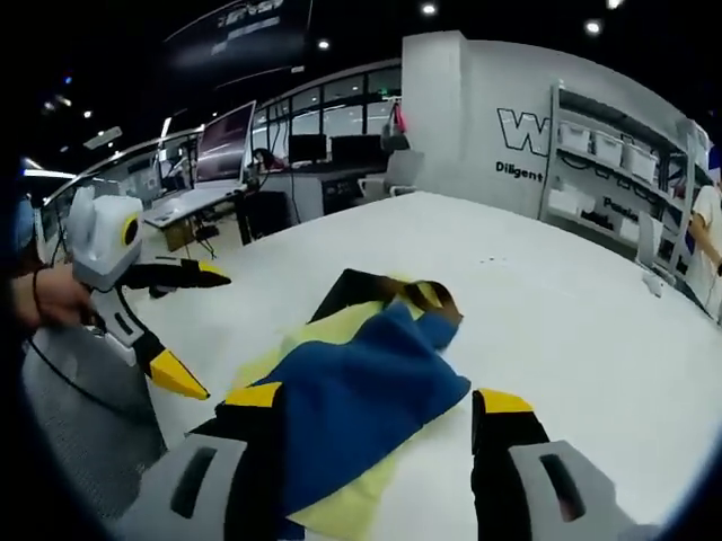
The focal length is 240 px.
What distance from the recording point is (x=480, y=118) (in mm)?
1930

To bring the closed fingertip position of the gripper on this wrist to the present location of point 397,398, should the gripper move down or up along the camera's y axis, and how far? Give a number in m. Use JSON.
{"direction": "down", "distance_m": 0.031}

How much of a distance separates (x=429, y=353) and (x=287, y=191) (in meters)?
2.467

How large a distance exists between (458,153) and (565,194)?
115.6cm

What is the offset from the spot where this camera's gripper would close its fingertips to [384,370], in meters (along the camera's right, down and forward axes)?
(-0.005, 0.010, 0.042)

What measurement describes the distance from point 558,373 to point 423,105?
106.14 inches

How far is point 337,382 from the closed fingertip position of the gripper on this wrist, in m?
0.060

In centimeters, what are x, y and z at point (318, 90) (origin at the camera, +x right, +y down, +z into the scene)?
(-104.2, -354.2, 325.7)

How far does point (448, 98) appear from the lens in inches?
71.56

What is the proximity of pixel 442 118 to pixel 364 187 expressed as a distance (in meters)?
1.126

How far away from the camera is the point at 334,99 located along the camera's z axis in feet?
10.523

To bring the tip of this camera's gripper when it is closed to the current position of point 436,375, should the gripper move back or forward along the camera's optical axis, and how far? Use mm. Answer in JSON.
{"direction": "forward", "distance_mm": 35}

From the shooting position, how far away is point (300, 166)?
8.171ft

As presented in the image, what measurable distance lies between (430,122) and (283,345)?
261.4cm

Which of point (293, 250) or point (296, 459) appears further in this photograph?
point (293, 250)

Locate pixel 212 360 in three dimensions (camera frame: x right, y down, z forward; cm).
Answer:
(-19.0, 9.1, 22.2)

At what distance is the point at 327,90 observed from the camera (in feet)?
10.405

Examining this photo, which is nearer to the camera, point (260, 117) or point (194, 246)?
point (194, 246)

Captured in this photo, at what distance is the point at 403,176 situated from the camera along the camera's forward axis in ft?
7.010

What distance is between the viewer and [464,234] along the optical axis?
58.4 cm

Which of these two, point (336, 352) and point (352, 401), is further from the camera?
point (336, 352)

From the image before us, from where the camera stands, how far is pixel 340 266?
419 mm

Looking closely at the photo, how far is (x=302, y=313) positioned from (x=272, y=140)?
566.5cm

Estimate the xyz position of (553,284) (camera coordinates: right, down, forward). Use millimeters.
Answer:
(360, 5, 384)

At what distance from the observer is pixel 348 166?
2399mm

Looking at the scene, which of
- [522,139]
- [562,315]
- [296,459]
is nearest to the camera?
[296,459]

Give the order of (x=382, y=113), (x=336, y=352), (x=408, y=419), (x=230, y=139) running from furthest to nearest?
(x=382, y=113)
(x=230, y=139)
(x=336, y=352)
(x=408, y=419)
